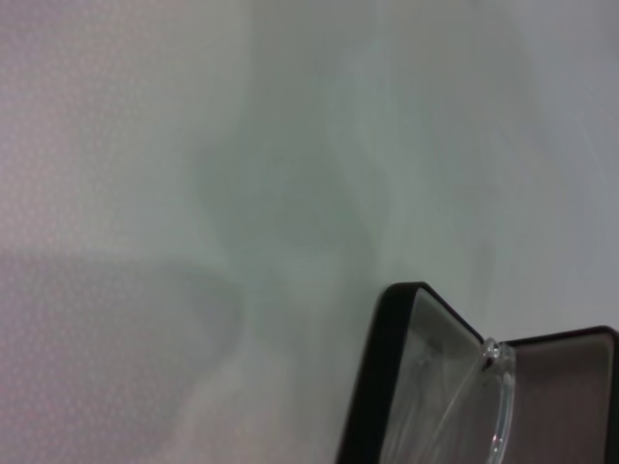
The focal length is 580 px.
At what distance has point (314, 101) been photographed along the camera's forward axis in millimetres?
192

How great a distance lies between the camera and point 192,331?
149mm

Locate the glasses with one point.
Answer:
(494,360)

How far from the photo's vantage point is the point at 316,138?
7.55 inches

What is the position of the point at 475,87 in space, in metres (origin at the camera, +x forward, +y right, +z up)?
(0.293, 0.079, 0.073)

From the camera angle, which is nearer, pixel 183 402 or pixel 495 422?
pixel 183 402

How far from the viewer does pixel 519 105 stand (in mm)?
339

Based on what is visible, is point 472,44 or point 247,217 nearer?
point 247,217

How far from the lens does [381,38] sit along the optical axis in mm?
226

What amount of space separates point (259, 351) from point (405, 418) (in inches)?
2.78

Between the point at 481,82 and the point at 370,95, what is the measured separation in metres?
0.106

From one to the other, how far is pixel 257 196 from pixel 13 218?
0.226ft

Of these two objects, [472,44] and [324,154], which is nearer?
[324,154]

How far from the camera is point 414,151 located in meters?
0.243

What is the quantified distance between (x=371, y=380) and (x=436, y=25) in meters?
0.160

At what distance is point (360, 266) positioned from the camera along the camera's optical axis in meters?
0.208

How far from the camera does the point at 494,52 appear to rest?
0.315 metres

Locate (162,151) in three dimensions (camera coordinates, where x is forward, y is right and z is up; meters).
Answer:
(0.144, -0.037, 0.020)
